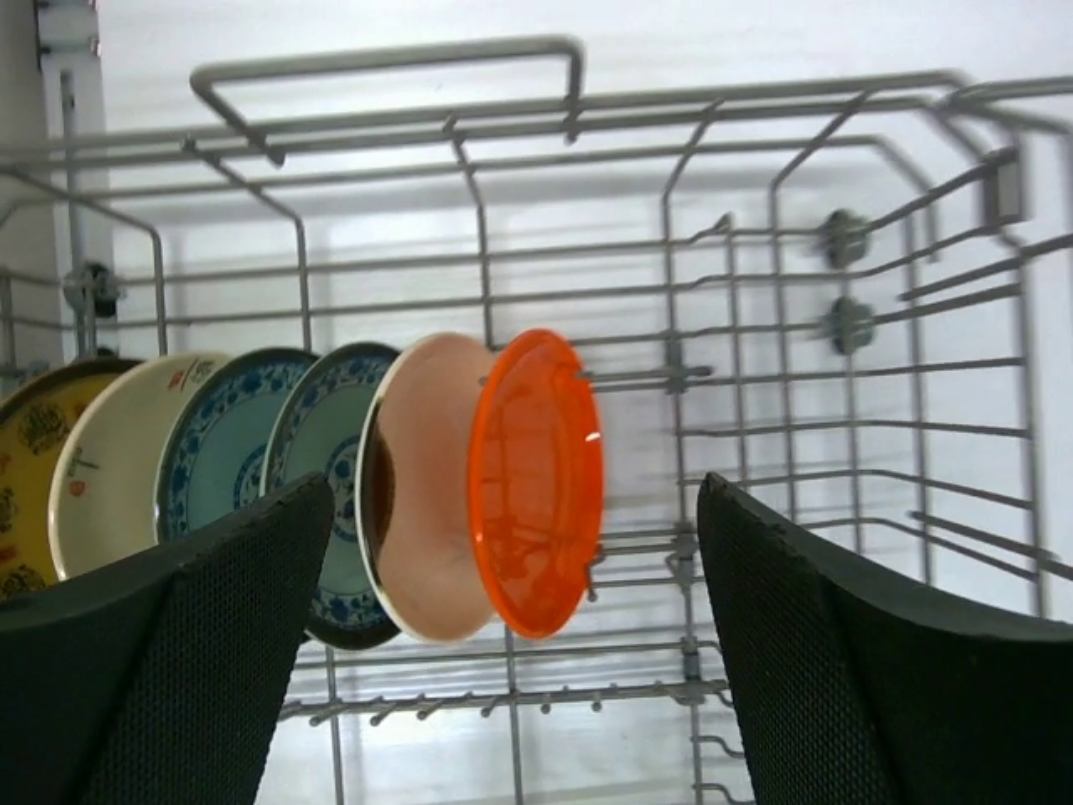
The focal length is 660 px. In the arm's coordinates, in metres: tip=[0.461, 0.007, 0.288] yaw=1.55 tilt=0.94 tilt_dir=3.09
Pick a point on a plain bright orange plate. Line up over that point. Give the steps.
Plain bright orange plate: pixel (537, 478)
Going straight down, the gripper lands at: (509, 461)
Error right in the picture: about 0.015 m
Error up in the picture: about -0.010 m
Picture right, in the arm's axes = (cos(yaw), sin(yaw)) = (cos(1.55), sin(1.55)) = (0.021, 1.000)
Picture up, in the arm's axes = (-sin(yaw), cos(yaw)) = (-1.000, 0.021)
Move = error right * picture right + error up * picture up = 0.015 * (0.021, 1.000) + (-0.010) * (-1.000, 0.021) = (0.010, 0.015) m
New position = tip + move = (0.461, 0.007) + (0.010, 0.015) = (0.471, 0.022) m
Length of the move = sqrt(0.010^2 + 0.015^2) = 0.018 m
Lined up before the move (within 0.02 m)? 0.018 < 0.02, so yes
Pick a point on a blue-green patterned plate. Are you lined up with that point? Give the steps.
Blue-green patterned plate: pixel (218, 445)
Going straight down, the gripper lands at: (509, 461)
Error right in the picture: about -0.135 m
Error up in the picture: about 0.007 m
Picture right, in the arm's axes = (cos(yaw), sin(yaw)) = (cos(1.55), sin(1.55)) = (0.021, 1.000)
Picture up, in the arm's axes = (-sin(yaw), cos(yaw)) = (-1.000, 0.021)
Move = error right * picture right + error up * picture up = -0.135 * (0.021, 1.000) + 0.007 * (-1.000, 0.021) = (-0.010, -0.135) m
New position = tip + move = (0.461, 0.007) + (-0.010, -0.135) = (0.451, -0.128) m
Length of the move = sqrt((-0.010)^2 + (-0.135)^2) = 0.135 m
Lined up (within 0.02 m)? 0.135 >= 0.02, so no
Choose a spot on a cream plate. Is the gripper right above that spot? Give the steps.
Cream plate: pixel (104, 470)
Going straight down, the gripper lands at: (509, 461)
Error right in the picture: about -0.182 m
Error up in the picture: about -0.005 m
Picture right, in the arm's axes = (cos(yaw), sin(yaw)) = (cos(1.55), sin(1.55)) = (0.021, 1.000)
Picture up, in the arm's axes = (-sin(yaw), cos(yaw)) = (-1.000, 0.021)
Move = error right * picture right + error up * picture up = -0.182 * (0.021, 1.000) + (-0.005) * (-1.000, 0.021) = (0.001, -0.182) m
New position = tip + move = (0.461, 0.007) + (0.001, -0.182) = (0.462, -0.175) m
Length of the move = sqrt(0.001^2 + (-0.182)^2) = 0.182 m
Lined up (within 0.02 m)? 0.182 >= 0.02, so no
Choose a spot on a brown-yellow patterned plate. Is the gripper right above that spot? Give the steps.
Brown-yellow patterned plate: pixel (31, 478)
Going straight down, the gripper lands at: (509, 461)
Error right in the picture: about -0.222 m
Error up in the picture: about -0.010 m
Picture right, in the arm's axes = (cos(yaw), sin(yaw)) = (cos(1.55), sin(1.55)) = (0.021, 1.000)
Picture up, in the arm's axes = (-sin(yaw), cos(yaw)) = (-1.000, 0.021)
Move = error right * picture right + error up * picture up = -0.222 * (0.021, 1.000) + (-0.010) * (-1.000, 0.021) = (0.005, -0.222) m
New position = tip + move = (0.461, 0.007) + (0.005, -0.222) = (0.466, -0.215) m
Length of the move = sqrt(0.005^2 + (-0.222)^2) = 0.222 m
Lined up (within 0.02 m)? 0.222 >= 0.02, so no
